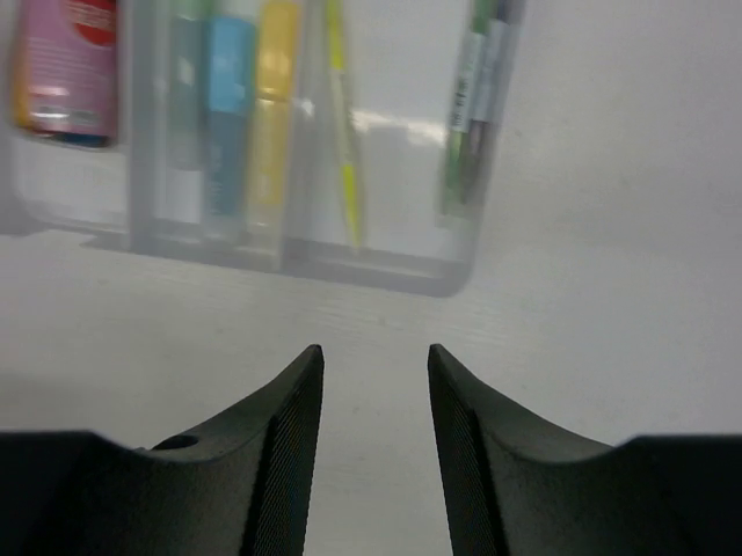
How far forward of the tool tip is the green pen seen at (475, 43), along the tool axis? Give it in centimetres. 16.3
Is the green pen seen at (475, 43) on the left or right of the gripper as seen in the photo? right
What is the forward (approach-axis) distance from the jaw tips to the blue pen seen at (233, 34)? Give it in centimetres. 15.2
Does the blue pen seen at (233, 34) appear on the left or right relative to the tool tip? left
